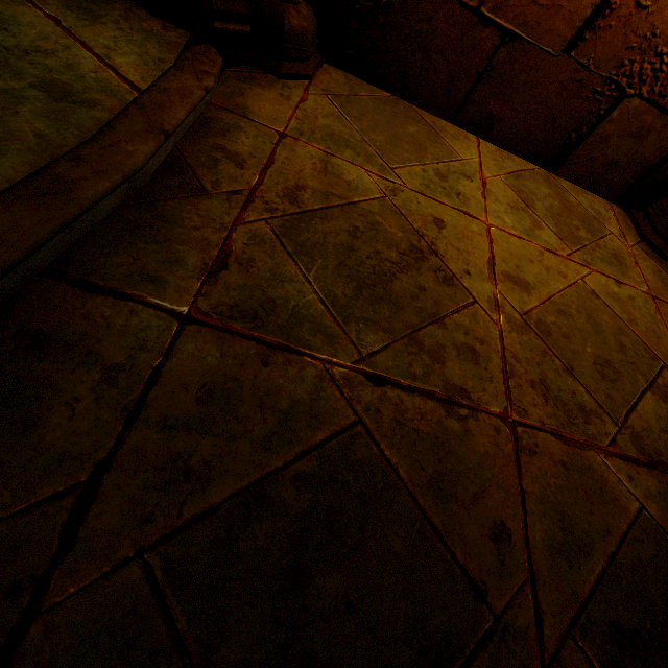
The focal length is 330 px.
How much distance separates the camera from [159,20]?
1600mm

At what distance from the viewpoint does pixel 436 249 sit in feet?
5.01

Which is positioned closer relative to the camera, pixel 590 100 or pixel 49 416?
pixel 49 416

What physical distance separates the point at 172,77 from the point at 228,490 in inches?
62.6

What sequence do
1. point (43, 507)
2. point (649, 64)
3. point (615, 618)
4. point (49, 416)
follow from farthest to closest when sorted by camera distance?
point (649, 64)
point (615, 618)
point (49, 416)
point (43, 507)

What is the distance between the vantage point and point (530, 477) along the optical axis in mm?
1092

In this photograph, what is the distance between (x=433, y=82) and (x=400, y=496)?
7.80 ft

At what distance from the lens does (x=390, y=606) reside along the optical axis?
0.79m

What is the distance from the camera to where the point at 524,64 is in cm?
194

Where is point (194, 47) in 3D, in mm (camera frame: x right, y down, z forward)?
(-643, -1322, 1541)

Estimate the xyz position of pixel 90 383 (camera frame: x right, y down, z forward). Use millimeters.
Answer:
(-596, 121, 817)

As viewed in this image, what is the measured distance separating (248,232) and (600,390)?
1.58 m

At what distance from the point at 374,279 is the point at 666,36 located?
2127 millimetres

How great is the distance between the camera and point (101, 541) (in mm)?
685

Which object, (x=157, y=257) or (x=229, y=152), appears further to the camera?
(x=229, y=152)

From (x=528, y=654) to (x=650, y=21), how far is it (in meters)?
2.81

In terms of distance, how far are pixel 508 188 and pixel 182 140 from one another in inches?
72.7

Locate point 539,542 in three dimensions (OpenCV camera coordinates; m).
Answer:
(0.61, 0.62, 0.99)

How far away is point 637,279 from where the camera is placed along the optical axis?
2025 millimetres

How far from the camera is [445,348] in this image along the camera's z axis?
125cm

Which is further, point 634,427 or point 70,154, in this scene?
point 634,427

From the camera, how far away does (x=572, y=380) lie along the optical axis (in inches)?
54.7

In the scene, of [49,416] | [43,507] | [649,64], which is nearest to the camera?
[43,507]
